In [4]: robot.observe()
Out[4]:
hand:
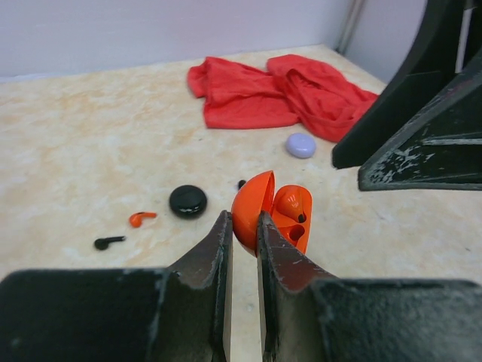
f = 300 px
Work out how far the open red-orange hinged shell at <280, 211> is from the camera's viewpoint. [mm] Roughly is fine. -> About 154 mm
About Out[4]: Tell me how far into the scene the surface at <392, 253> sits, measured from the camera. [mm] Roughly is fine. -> About 378 mm
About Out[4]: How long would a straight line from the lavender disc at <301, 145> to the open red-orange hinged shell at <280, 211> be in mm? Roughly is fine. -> About 339 mm
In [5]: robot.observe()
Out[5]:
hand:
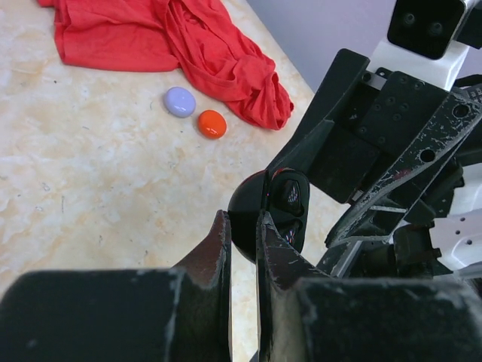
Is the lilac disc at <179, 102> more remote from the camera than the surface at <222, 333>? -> Yep
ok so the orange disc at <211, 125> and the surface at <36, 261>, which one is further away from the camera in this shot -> The orange disc at <211, 125>
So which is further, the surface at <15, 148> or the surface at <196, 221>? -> The surface at <196, 221>
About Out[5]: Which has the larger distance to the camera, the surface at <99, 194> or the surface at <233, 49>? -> The surface at <233, 49>
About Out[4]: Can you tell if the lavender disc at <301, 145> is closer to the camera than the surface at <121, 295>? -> Nope
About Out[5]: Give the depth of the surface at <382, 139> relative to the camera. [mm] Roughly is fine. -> About 195 mm
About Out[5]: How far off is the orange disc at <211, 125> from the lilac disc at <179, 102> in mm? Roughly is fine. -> About 59 mm
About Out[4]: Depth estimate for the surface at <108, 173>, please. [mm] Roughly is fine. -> About 404 mm
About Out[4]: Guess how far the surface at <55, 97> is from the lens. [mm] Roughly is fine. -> About 504 mm
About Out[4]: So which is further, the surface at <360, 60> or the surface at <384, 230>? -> The surface at <360, 60>
